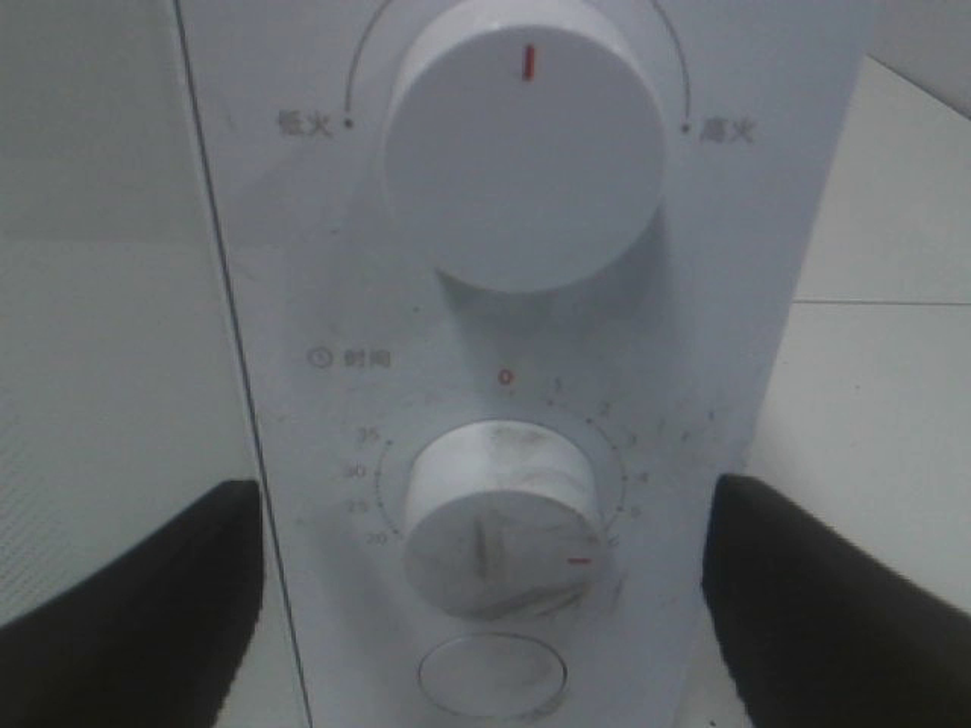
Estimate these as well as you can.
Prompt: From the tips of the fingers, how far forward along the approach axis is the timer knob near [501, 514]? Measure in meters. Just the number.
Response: 0.014

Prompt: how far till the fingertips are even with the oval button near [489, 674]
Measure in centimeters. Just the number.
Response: 4.6

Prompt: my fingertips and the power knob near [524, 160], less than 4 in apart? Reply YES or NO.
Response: YES.

